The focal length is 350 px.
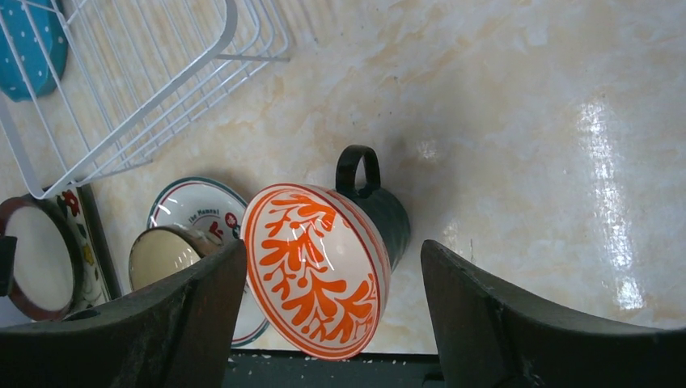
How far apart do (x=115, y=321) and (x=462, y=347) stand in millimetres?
87

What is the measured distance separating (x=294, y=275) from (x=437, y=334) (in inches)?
6.21

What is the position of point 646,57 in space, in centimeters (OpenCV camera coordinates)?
(19.4, -8.9, 22.1)

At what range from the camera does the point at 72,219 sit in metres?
0.520

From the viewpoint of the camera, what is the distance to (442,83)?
27.6 centimetres

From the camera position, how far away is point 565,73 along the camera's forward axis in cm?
24.1

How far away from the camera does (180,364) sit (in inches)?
3.35

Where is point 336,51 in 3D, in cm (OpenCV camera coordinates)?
(-0.6, -12.8, 30.9)

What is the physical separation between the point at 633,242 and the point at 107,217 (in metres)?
0.601

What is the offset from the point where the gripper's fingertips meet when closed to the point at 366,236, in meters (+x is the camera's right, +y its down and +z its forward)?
(0.016, 0.001, 0.037)

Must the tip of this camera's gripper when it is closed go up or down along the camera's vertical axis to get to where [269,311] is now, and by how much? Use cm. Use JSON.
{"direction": "down", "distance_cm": 6.2}

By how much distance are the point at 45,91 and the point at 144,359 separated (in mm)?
599

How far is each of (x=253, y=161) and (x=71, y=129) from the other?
1.093 ft

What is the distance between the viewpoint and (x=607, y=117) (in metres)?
0.235

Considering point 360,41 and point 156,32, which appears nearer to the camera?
point 360,41

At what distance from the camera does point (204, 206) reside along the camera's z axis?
40.2 cm

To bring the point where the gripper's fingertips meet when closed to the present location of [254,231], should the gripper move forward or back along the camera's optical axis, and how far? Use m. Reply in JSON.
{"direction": "forward", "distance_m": 0.097}

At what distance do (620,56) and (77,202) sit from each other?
0.638m

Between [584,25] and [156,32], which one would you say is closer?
[584,25]

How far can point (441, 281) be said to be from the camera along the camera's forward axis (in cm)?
11.8

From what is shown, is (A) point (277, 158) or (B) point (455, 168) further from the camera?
(A) point (277, 158)

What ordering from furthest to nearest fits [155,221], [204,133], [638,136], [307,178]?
[155,221], [204,133], [307,178], [638,136]

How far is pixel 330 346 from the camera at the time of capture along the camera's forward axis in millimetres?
224

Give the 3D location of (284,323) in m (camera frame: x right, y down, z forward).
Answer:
(-0.041, 0.089, 0.245)

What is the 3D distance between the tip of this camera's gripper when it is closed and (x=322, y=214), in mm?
102

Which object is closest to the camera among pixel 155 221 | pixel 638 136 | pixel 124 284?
pixel 638 136

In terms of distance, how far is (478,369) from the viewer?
3.49 inches
